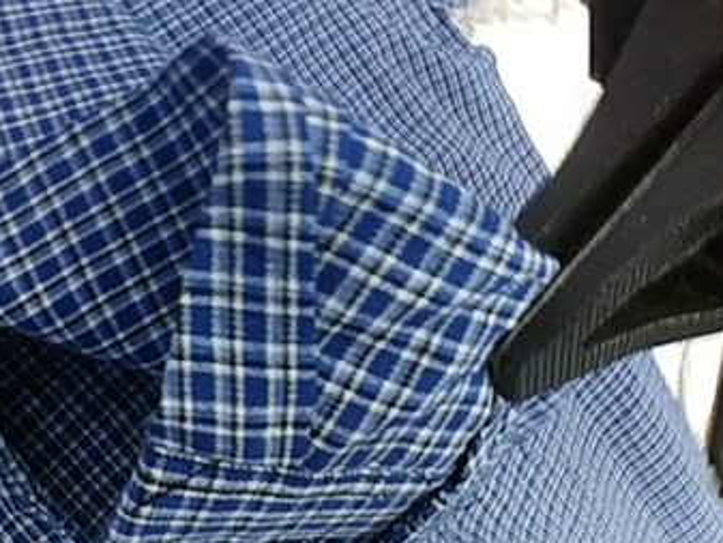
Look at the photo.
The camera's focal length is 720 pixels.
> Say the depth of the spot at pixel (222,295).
Roughly 0.091 meters.
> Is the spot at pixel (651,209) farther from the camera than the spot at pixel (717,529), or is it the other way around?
The spot at pixel (717,529).
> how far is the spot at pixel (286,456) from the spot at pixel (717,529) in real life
Roughly 0.373 meters.
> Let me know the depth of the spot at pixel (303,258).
Roughly 0.091 meters.
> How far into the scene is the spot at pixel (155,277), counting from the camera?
Roughly 0.117 meters.
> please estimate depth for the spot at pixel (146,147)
Roughly 0.116 meters.
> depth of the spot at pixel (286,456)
Roughly 0.099 meters.
